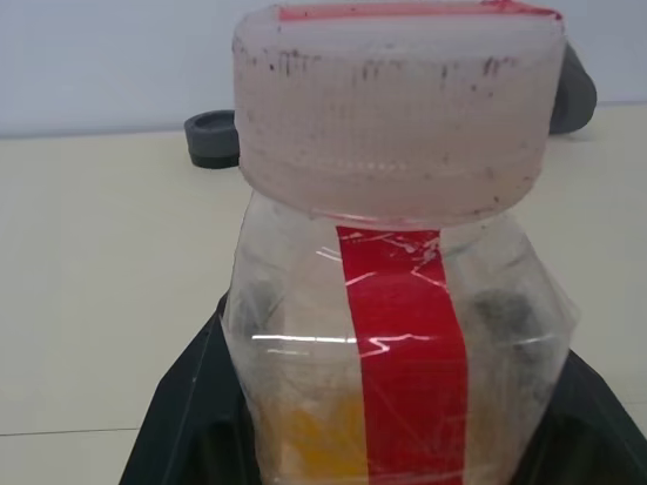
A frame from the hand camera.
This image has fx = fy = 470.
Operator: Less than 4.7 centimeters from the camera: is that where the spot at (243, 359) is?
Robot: No.
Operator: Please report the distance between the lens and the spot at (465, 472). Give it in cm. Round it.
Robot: 6 centimeters.
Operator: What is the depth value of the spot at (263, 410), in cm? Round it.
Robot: 6 centimeters.
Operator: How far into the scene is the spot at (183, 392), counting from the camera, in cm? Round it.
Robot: 6 centimeters.
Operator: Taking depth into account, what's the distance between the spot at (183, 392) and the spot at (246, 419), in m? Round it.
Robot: 0.01 meters.
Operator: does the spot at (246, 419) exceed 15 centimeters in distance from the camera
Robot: No.
